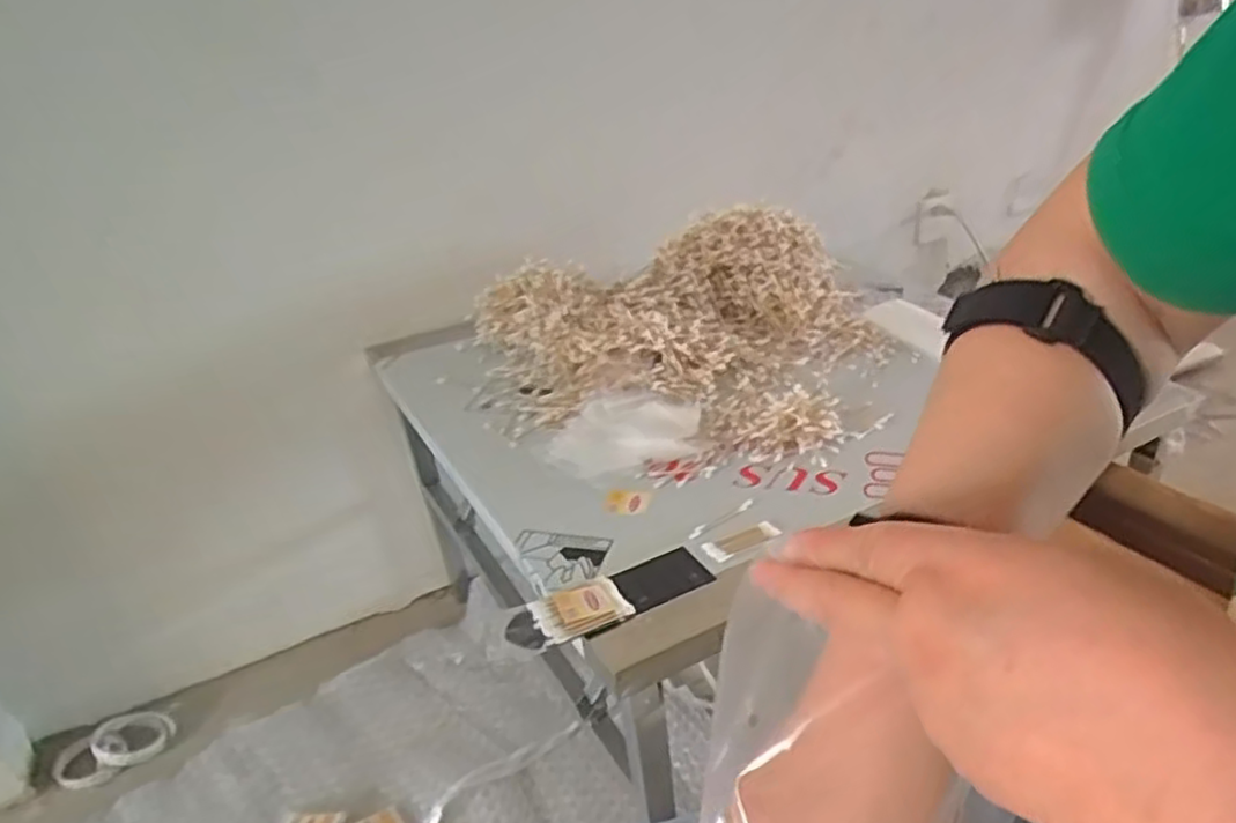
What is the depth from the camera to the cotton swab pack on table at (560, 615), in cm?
68.8
